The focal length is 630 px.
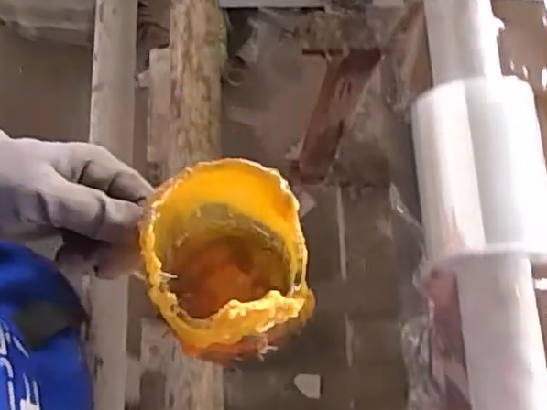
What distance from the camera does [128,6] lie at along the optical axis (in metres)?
0.78

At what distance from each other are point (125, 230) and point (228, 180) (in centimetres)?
5.9

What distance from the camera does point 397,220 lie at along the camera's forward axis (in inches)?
54.40

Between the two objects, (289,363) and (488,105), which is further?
(289,363)

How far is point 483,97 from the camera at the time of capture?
0.38m

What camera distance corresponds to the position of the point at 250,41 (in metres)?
1.46

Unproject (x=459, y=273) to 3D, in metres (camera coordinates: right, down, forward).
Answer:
(0.106, 0.039, 0.364)

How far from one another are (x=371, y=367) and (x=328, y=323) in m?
0.12

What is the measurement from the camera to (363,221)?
4.145ft

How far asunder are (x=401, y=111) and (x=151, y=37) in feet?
2.14

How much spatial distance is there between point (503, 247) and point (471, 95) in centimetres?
9.5

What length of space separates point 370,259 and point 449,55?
88.8cm

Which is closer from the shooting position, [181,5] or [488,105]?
[488,105]

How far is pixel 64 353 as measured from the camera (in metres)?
0.51

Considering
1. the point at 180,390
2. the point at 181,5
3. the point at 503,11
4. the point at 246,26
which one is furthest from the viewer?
the point at 246,26

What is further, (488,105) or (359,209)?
(359,209)

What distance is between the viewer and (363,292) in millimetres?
1247

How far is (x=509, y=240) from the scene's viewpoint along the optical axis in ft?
1.14

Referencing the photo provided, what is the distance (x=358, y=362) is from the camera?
1228 mm

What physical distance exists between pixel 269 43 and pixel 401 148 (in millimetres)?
428

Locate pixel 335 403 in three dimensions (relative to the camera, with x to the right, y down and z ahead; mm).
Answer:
(120, 384, 1229)

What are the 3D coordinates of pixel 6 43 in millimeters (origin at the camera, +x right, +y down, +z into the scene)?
(-693, -420, 1612)

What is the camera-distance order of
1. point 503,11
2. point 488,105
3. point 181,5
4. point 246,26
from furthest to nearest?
point 246,26 > point 181,5 > point 503,11 > point 488,105
